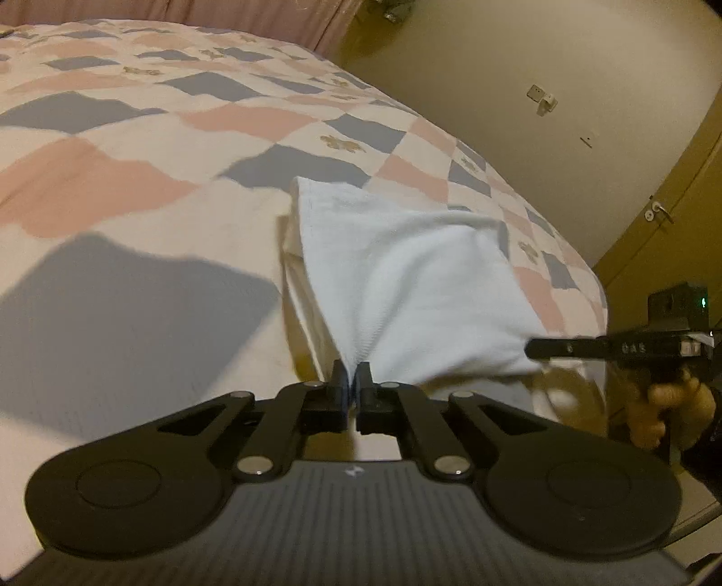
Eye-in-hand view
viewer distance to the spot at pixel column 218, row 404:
3.3 inches
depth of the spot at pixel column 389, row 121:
25.6 inches
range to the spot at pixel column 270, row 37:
61.1 inches
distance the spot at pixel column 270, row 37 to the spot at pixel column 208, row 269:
81.0 inches
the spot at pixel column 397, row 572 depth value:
1.3 inches
